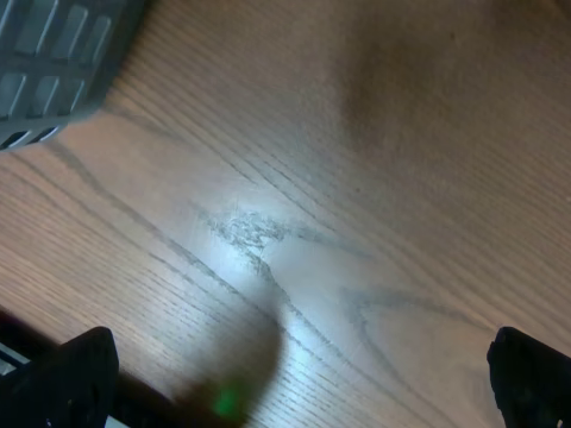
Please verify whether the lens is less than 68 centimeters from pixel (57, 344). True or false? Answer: True
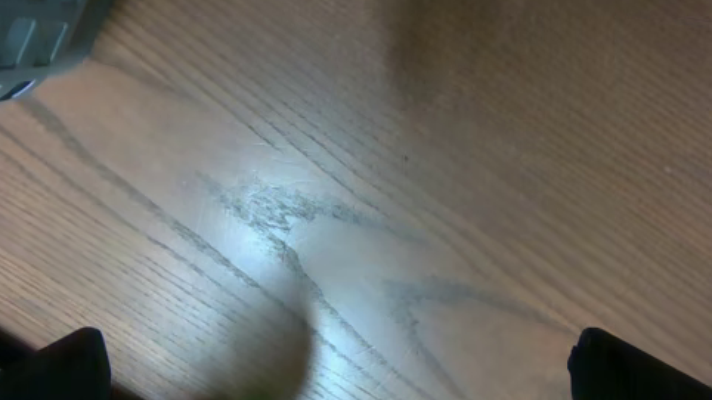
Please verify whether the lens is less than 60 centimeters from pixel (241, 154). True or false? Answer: True
